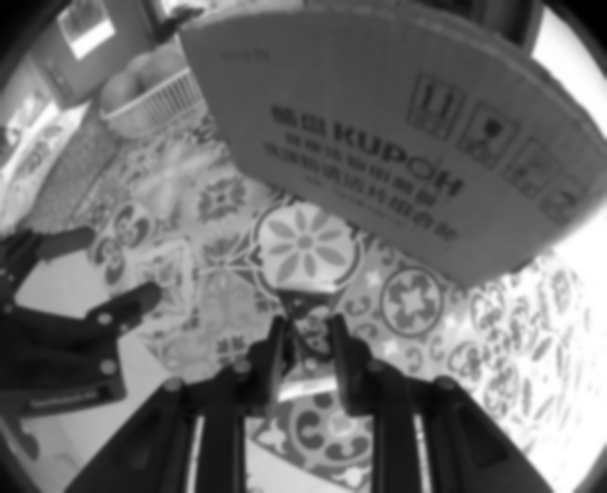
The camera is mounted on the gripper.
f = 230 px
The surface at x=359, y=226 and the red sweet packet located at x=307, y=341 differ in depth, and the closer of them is the red sweet packet located at x=307, y=341.
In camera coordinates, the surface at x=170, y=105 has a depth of 240 mm.
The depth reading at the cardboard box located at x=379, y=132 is 89 mm.
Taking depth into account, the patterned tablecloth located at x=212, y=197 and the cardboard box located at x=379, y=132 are 169 mm apart.
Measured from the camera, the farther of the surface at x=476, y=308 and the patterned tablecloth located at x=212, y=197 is the patterned tablecloth located at x=212, y=197.
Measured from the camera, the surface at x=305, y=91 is 88 mm away.
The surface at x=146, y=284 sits 109 mm from the camera.
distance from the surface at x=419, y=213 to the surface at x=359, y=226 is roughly 61 mm
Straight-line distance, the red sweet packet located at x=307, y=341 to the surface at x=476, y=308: 143 mm.
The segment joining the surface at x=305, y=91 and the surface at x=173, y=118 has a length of 302 mm.
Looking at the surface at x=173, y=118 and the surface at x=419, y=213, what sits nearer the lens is the surface at x=419, y=213.
